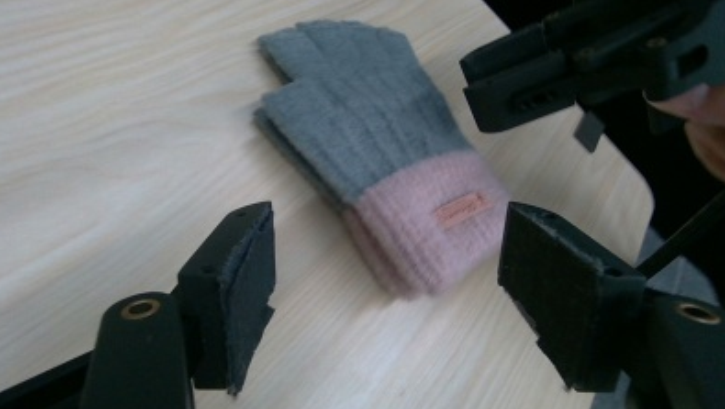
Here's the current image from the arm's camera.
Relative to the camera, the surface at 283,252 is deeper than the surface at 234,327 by 10.4 centimeters.
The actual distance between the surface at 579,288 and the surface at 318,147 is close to 14.1 centimeters.
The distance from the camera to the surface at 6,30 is 16.0 centimeters.
